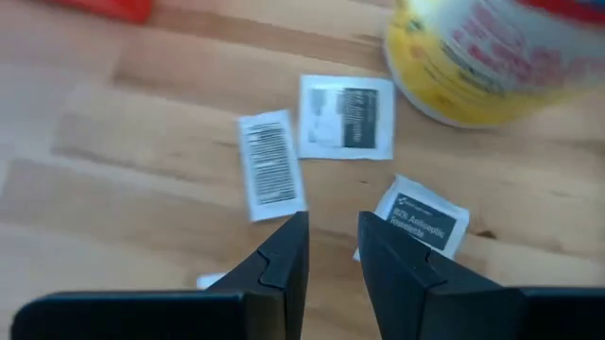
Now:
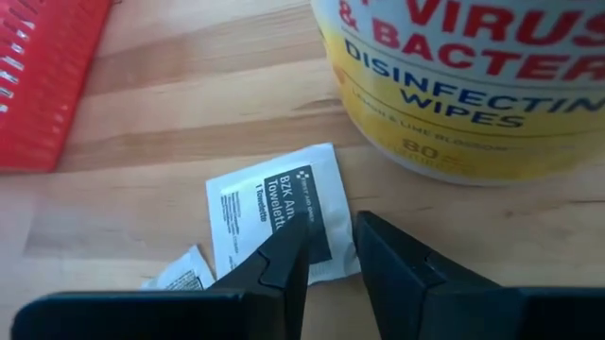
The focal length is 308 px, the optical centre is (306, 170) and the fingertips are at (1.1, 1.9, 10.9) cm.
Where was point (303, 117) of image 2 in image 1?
[357, 44]
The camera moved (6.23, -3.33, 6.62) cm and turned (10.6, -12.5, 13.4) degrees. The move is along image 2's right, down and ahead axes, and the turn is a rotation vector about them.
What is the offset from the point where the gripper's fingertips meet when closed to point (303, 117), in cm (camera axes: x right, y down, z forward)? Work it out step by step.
In image 1: (357, 44)
Lens distortion: small
Corrected for the turn = (357, 44) rotated by (-10.6, 12.5, -13.4) degrees = (399, 86)
Disparity in x = 399 − 303 = 96 px
Pixels from centre = 399 − 306 = 93 px
Depth = (focal length × move right − pixels from centre × move ahead) ÷ disparity = (308 × 6.23 − 93 × 6.62) ÷ 96 = (1918.84 − 615.66) ÷ 96 = 1303.18 ÷ 96 = 13.6 cm
Right of the camera = (x − centre x) × depth ÷ focal length = (303 − 306) × 13.6 ÷ 308 = -0.1 cm
Down from the camera = (y − centre y) × depth ÷ focal length = (117 − 170) × 13.6 ÷ 308 = -2.3 cm
Offset = (right, down, depth) − fingertips = (-0.1, -2.3, 13.6) − (1.1, 1.9, 10.9) = (-1.2, -4.2, 2.7) cm
Between the fingers? no
